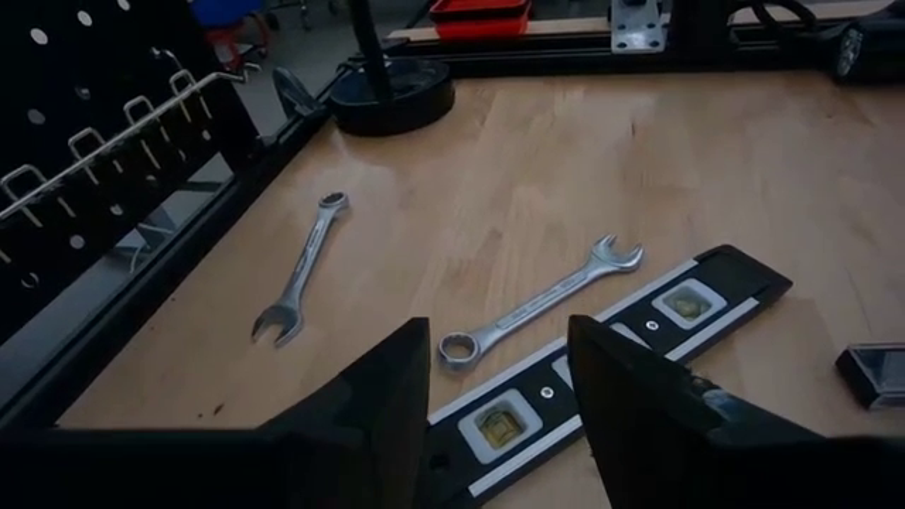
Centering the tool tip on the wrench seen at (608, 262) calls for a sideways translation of 8.3 centimeters right.
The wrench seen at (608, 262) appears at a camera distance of 27.9 centimeters.
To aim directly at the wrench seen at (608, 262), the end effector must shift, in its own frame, down.
